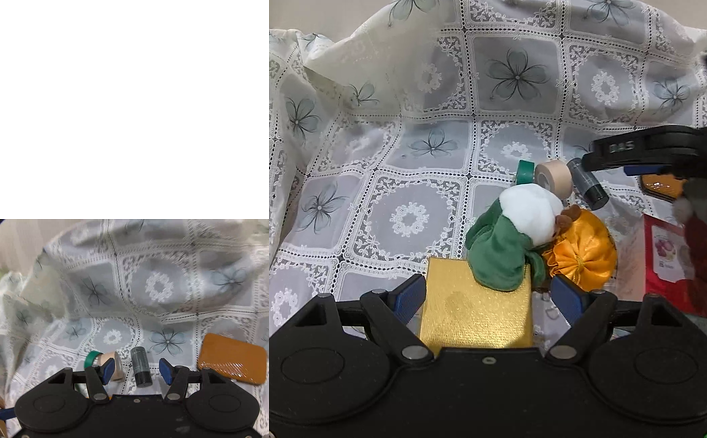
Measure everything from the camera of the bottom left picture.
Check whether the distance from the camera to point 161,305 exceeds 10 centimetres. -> yes
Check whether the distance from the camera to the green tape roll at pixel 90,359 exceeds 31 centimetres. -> no
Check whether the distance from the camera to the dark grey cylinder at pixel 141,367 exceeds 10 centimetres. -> yes
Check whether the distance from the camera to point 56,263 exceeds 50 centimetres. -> no
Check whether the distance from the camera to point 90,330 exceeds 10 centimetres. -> yes
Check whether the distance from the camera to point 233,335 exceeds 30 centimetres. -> no
